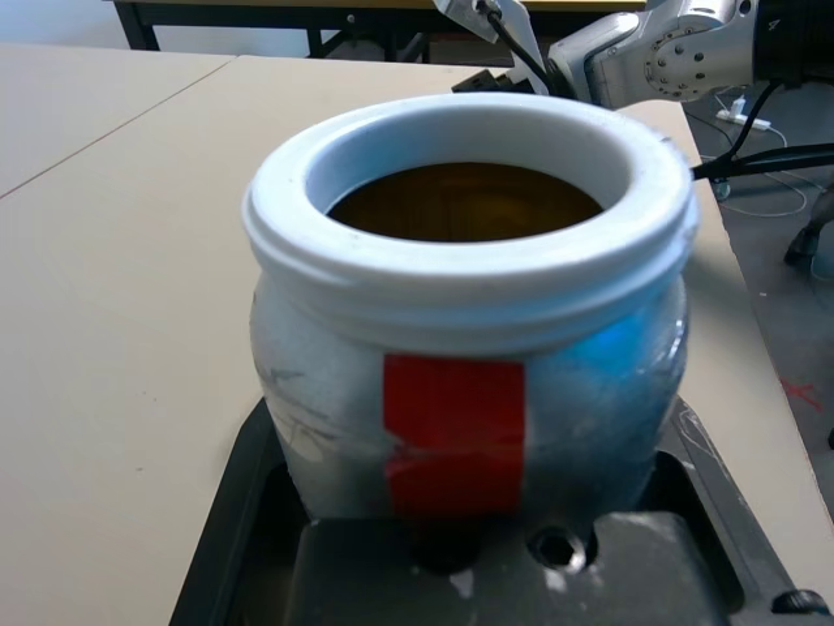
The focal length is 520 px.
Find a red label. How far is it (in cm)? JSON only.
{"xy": [452, 411], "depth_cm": 5.9}
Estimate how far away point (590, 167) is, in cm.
7.6
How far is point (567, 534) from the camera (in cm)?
6.1
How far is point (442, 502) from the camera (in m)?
0.064
